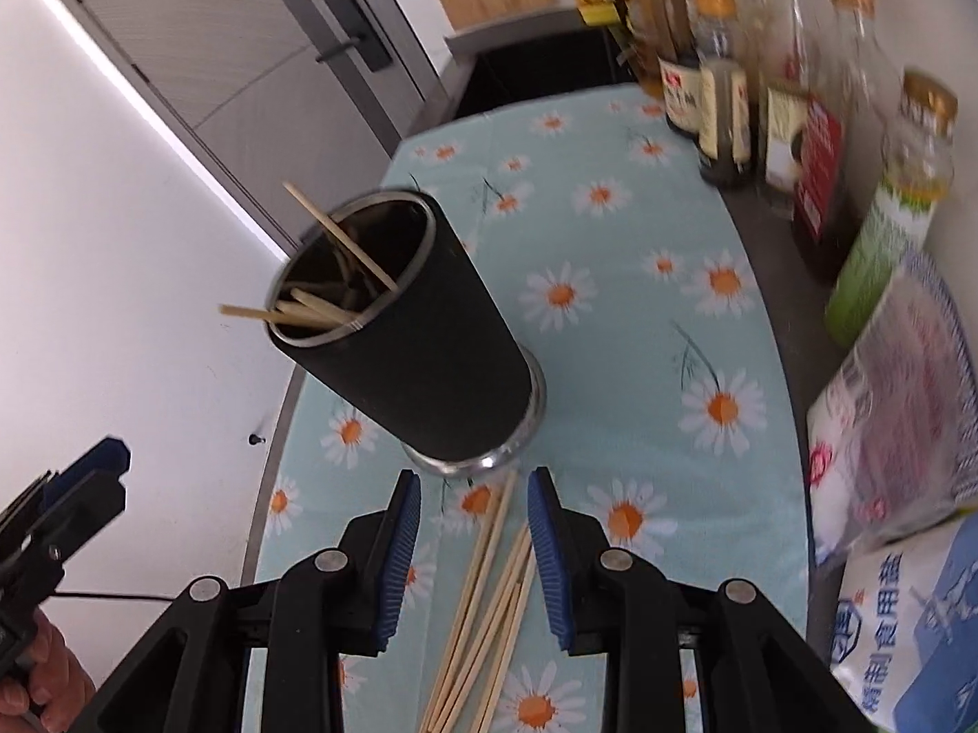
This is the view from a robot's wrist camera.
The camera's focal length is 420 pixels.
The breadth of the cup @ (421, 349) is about ten centimetres.
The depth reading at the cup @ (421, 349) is nineteen centimetres.
